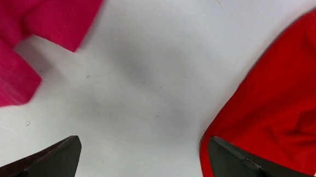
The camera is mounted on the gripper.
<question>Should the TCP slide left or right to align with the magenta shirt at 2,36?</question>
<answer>left</answer>
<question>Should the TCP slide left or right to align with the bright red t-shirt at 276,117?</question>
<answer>right</answer>
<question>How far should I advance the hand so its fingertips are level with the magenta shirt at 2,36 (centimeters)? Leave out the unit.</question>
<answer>4.6</answer>
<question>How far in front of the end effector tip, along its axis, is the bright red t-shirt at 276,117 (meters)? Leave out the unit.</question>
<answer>0.044</answer>
